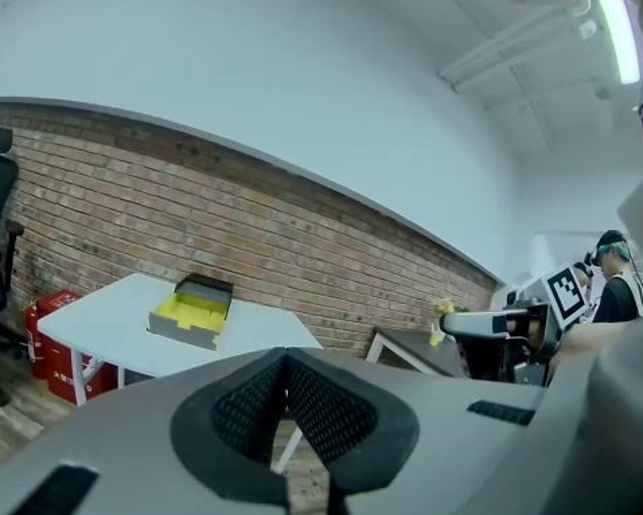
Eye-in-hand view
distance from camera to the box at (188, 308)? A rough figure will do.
~0.60 metres
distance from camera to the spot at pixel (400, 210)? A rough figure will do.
~1.12 metres
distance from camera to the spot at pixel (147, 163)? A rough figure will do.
~0.66 metres
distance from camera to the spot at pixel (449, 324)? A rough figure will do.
~0.23 metres
